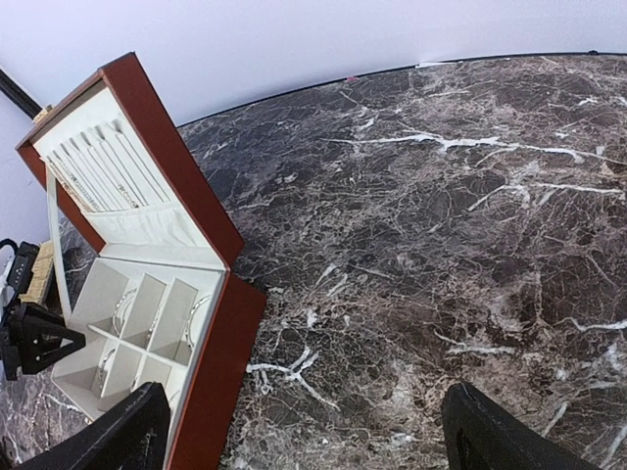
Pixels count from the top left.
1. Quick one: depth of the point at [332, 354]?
That's 247 mm.
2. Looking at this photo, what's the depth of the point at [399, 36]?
377 mm from the camera.
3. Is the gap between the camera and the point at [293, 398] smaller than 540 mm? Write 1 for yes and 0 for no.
1
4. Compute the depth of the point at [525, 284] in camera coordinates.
The depth is 207 mm.
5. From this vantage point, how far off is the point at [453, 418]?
About 88 mm from the camera.
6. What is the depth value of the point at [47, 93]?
Roughly 576 mm from the viewpoint.
